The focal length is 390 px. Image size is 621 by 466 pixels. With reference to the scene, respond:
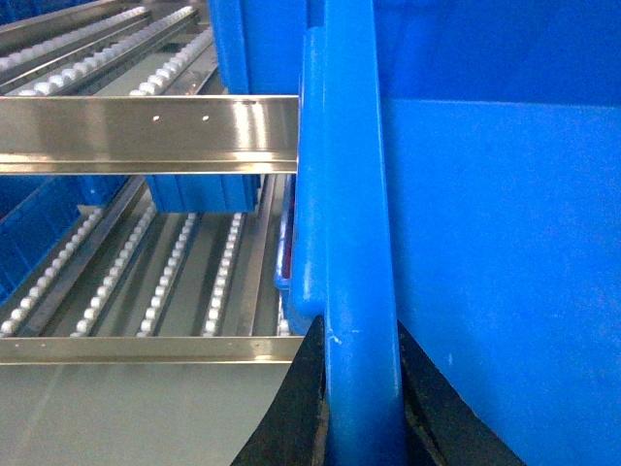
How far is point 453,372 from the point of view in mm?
220

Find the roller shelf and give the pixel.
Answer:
(146, 272)

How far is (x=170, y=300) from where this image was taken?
1020 millimetres

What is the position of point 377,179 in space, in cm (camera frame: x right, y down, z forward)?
(1.4, -1.5, 9.5)

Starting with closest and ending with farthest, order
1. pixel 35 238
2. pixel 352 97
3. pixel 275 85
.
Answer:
pixel 352 97 → pixel 275 85 → pixel 35 238

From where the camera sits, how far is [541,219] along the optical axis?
27.0cm

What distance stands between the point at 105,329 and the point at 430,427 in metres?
1.137

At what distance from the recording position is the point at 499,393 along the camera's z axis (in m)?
0.215

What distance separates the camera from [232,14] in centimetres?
36.6

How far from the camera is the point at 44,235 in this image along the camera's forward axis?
40.29 inches

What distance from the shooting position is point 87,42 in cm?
91.9

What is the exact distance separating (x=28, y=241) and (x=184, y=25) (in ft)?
2.316

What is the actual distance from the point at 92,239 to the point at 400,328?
1212 millimetres

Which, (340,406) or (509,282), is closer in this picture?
(340,406)

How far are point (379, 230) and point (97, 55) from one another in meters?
0.841

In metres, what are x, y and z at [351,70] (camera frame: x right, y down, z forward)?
(0.009, -0.049, 0.111)

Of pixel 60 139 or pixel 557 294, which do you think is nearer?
pixel 557 294

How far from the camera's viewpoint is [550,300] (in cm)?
24.9
